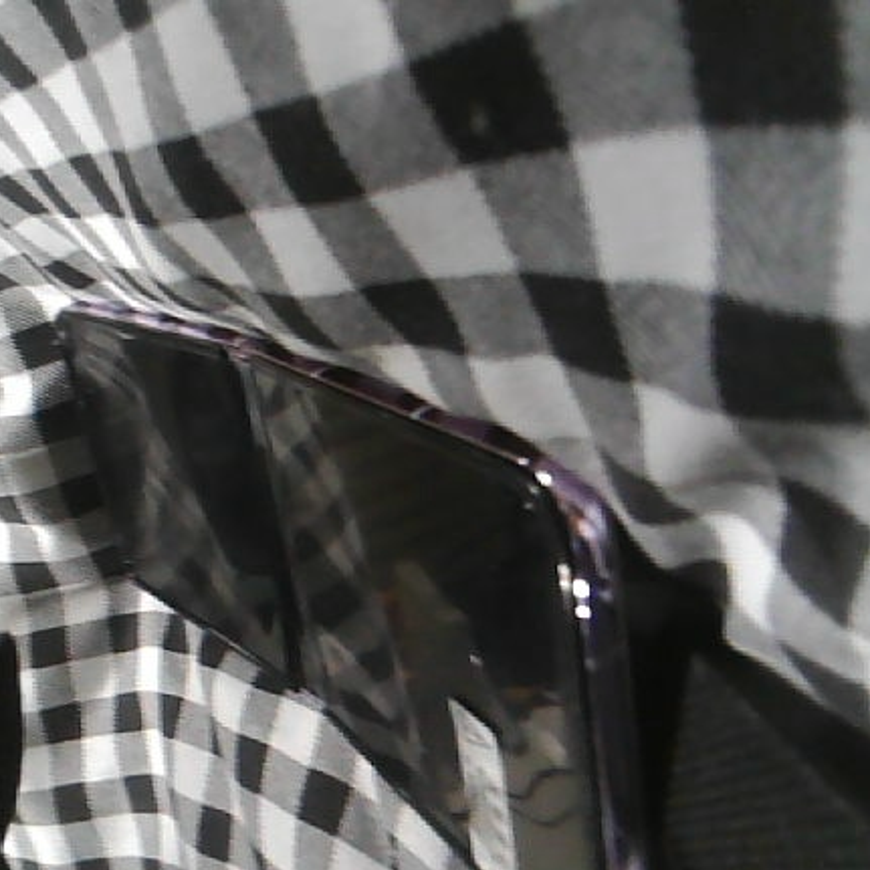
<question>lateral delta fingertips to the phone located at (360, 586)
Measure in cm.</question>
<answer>Right: 0.3 cm.</answer>
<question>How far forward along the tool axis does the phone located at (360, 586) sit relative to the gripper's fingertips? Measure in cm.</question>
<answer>3.8 cm.</answer>
